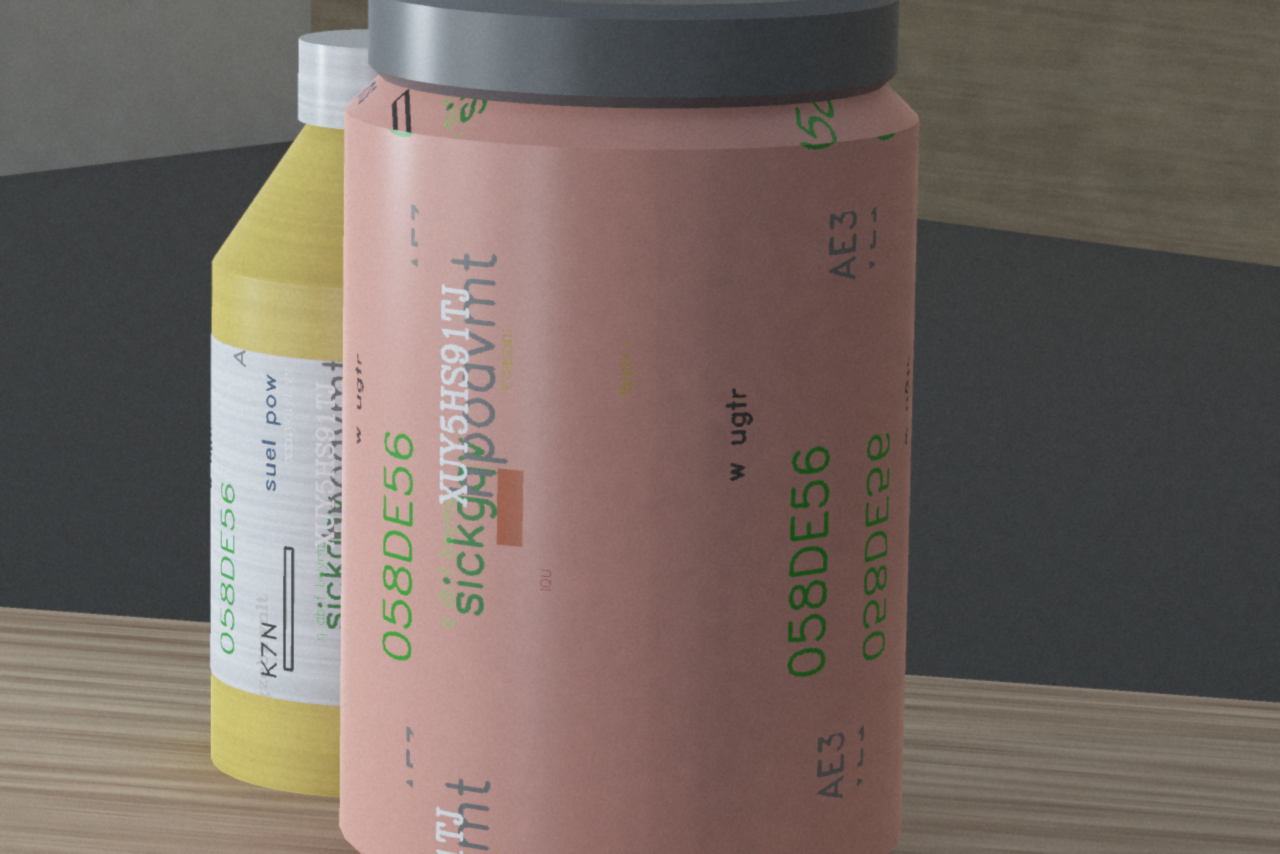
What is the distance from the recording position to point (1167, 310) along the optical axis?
3.898 m

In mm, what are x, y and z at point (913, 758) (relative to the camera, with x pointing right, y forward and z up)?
(45, 908, -55)

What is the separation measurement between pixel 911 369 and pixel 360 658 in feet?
0.304

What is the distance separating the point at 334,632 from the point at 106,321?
2921 millimetres

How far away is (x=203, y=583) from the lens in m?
2.922

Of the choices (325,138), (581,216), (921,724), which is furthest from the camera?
(921,724)

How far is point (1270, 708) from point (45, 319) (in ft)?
9.442

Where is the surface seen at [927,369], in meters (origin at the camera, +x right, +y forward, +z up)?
(0.190, 3.633, 0.038)

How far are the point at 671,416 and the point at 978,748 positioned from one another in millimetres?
153

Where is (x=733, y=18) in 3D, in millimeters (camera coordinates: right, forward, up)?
(13, 778, 58)

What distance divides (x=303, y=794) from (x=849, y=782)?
0.109 metres

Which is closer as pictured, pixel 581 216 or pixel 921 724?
pixel 581 216

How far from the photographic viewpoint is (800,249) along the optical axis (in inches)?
30.91

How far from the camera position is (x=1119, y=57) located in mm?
4188

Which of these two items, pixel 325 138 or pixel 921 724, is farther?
pixel 921 724

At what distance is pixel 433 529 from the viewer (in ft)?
2.610

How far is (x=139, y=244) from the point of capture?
13.550ft

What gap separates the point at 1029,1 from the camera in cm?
423.7

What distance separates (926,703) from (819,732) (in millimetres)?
148

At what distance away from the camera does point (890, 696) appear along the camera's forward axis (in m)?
0.818

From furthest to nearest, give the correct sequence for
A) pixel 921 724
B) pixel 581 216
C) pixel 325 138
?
pixel 921 724 → pixel 325 138 → pixel 581 216

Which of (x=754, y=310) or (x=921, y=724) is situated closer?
(x=754, y=310)

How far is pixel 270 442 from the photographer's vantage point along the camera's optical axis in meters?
0.870
